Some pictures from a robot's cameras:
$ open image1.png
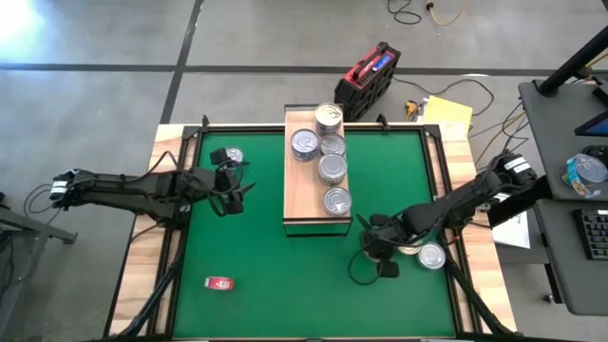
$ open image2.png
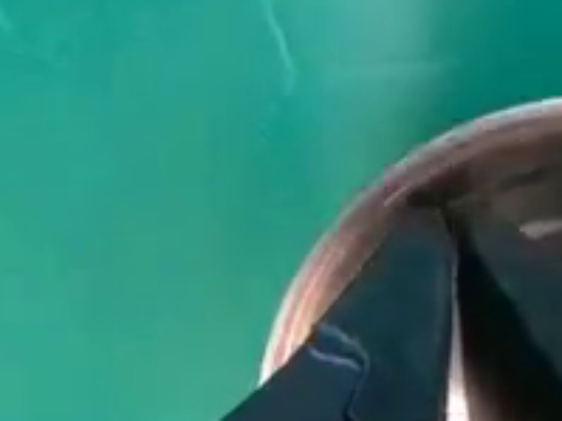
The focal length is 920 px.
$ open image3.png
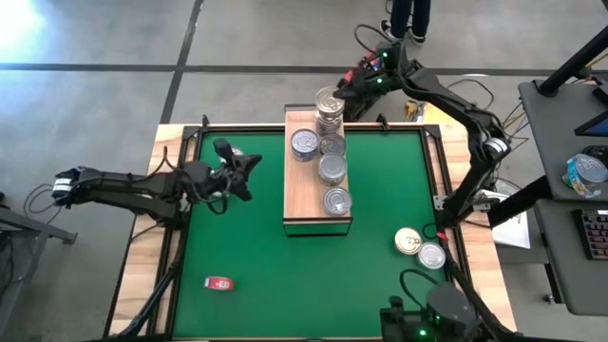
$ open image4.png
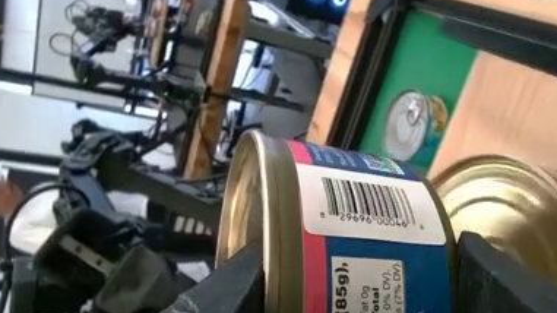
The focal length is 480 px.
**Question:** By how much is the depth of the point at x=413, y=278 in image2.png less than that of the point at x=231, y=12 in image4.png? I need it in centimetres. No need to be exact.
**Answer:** 153

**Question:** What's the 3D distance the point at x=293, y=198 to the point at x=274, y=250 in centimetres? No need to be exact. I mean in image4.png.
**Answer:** 1

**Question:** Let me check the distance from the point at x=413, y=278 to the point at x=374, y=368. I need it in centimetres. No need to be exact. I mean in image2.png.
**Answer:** 2

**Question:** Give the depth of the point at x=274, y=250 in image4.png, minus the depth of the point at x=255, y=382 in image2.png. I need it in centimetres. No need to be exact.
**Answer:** -8

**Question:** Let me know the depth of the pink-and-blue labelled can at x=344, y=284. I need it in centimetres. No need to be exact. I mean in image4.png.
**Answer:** 9

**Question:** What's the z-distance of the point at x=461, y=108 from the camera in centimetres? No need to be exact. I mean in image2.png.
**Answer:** 15

